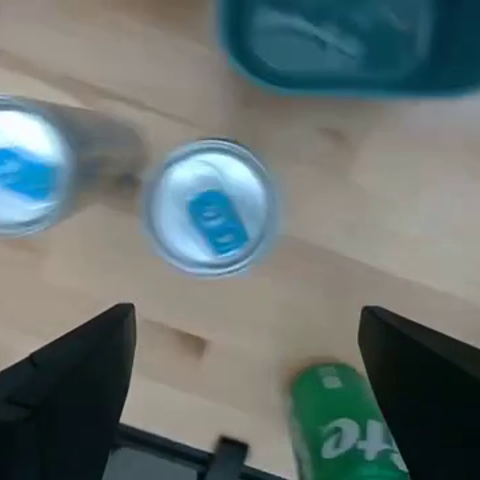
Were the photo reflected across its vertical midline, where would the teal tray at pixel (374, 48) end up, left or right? left
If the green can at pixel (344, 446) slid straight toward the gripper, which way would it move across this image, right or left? left
